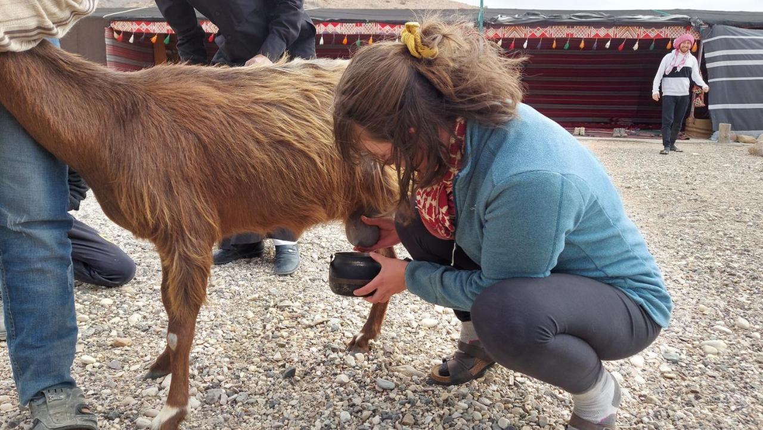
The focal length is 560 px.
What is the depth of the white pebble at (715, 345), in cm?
275.4
